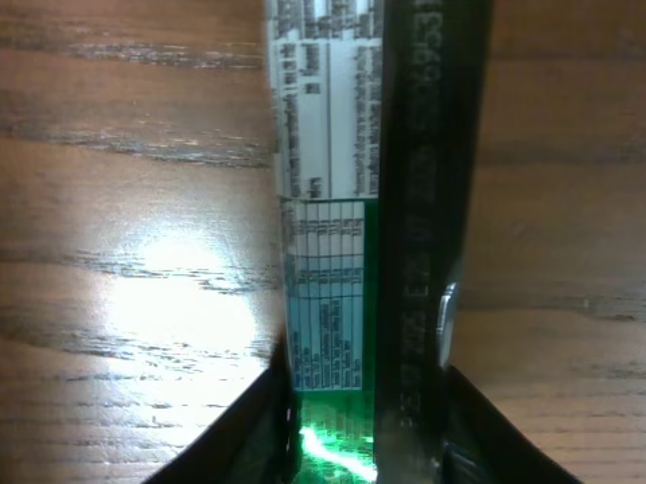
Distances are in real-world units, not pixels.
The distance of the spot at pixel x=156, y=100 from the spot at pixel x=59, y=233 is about 3 cm.
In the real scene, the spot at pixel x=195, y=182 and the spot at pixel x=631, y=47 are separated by 8 cm, point to point.
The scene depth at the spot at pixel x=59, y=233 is 9 cm.
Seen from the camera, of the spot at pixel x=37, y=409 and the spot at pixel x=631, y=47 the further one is the spot at pixel x=37, y=409.
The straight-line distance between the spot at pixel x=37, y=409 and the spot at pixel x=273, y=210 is 7 cm.
